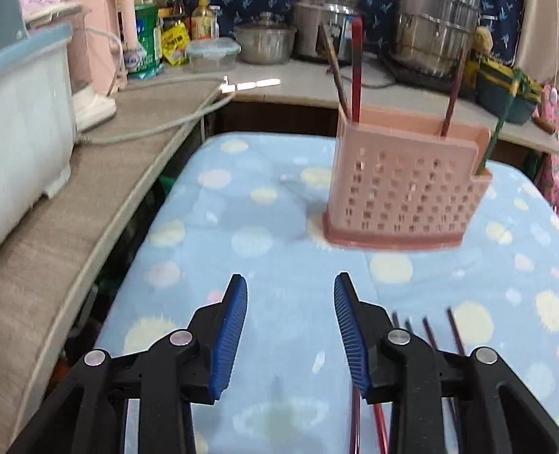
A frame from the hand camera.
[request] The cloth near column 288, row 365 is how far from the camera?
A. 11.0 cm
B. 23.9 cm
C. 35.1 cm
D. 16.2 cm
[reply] B
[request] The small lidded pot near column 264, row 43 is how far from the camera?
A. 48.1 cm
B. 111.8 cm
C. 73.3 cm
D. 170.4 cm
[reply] C
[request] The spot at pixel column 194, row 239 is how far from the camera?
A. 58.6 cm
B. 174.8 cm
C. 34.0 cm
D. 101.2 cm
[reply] C
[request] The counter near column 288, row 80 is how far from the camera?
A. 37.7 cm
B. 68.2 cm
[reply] B
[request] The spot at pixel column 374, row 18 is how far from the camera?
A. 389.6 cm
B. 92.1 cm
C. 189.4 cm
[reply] B
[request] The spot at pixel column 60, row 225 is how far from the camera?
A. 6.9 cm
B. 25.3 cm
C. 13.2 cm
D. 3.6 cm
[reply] B
